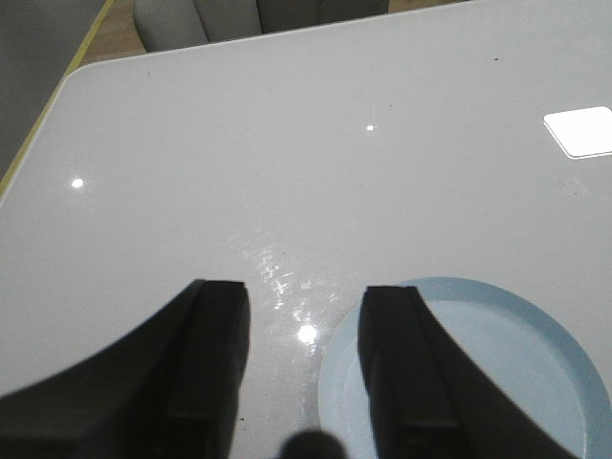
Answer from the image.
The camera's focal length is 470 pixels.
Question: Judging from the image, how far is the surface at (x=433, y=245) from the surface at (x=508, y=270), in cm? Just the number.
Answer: 6.3

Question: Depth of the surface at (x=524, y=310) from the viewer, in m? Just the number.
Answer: 0.355

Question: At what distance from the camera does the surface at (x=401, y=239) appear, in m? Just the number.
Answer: 0.429

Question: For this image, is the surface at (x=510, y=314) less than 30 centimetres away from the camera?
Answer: No.

